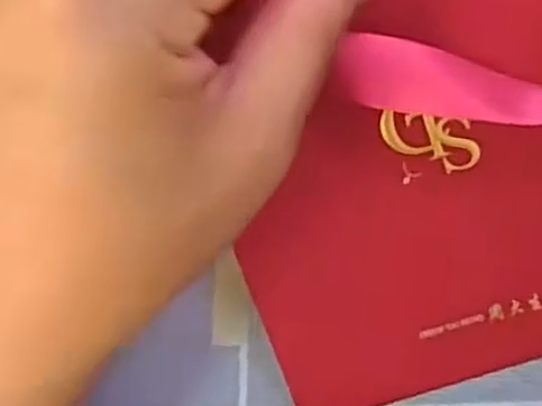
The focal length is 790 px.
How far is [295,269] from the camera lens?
25.6cm

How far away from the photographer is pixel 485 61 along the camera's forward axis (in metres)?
0.221

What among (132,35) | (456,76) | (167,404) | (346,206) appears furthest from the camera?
(167,404)

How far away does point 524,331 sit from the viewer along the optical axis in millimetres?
257

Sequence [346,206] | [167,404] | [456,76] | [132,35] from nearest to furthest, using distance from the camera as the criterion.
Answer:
[132,35]
[456,76]
[346,206]
[167,404]

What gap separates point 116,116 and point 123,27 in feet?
0.053

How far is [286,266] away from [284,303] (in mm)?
13

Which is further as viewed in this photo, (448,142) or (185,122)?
(448,142)

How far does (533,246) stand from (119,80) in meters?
0.157

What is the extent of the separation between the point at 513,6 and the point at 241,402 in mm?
162

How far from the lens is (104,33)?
0.139 meters

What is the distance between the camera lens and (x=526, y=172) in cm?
23.8

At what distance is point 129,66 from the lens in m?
0.142

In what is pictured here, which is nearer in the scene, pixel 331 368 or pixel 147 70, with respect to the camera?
pixel 147 70

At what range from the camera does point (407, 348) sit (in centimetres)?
26.2

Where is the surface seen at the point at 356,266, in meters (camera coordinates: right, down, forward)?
(0.028, 0.021, 0.255)

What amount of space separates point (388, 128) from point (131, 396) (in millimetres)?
130

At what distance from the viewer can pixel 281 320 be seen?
0.262 meters

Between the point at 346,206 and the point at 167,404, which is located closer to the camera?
the point at 346,206

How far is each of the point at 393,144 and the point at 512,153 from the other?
0.037 m

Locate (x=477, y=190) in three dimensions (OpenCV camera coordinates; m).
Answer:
(0.065, -0.004, 0.243)

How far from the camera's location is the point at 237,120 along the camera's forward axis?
165 millimetres

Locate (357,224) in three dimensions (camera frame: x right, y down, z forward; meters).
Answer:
(0.028, 0.007, 0.250)
